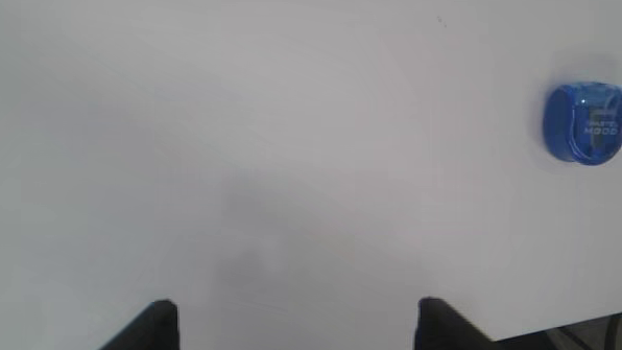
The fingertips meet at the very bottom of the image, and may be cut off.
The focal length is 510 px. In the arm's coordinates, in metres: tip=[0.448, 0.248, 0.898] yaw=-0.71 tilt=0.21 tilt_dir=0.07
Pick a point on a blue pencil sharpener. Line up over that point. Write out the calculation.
Blue pencil sharpener: pixel (583, 111)
Going straight down, the gripper lands at: (253, 208)
Gap right in the picture ≈ 0.155 m
Gap up in the picture ≈ 0.047 m
Picture right, in the arm's axes = (cos(yaw), sin(yaw)) = (cos(-0.71), sin(-0.71)) = (0.758, -0.652)
Picture up, in the arm's axes = (-sin(yaw), cos(yaw)) = (0.652, 0.758)
Move = gap right * picture right + gap up * picture up = 0.155 * (0.758, -0.652) + 0.047 * (0.652, 0.758) = (0.148, -0.065) m
Target = tip + move = (0.448, 0.248) + (0.148, -0.065) = (0.596, 0.183) m
Length of the move = sqrt(0.148^2 + (-0.065)^2) = 0.162 m
Lined up before moving (within 0.02 m)? 0.162 >= 0.02, so no
